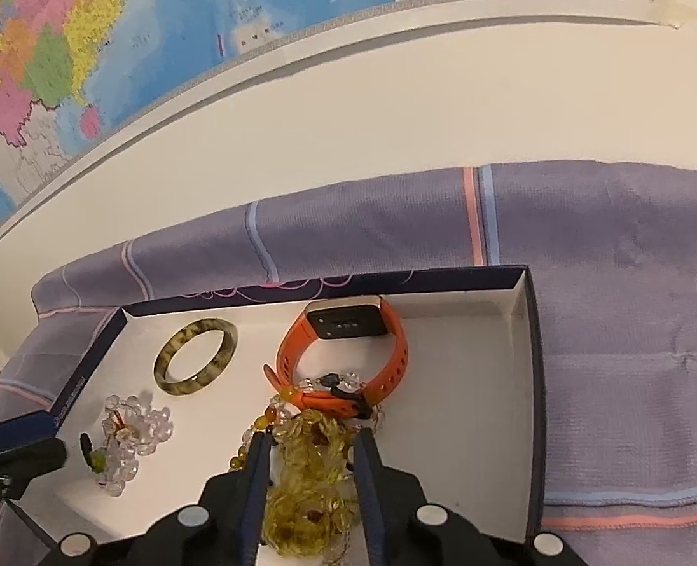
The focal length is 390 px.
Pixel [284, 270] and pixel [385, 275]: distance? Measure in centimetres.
13.2
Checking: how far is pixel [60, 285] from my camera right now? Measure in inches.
17.5
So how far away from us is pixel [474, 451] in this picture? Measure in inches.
5.7
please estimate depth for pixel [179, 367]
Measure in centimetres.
24.4
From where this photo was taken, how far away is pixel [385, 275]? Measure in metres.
0.202
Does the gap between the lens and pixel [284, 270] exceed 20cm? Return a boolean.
true
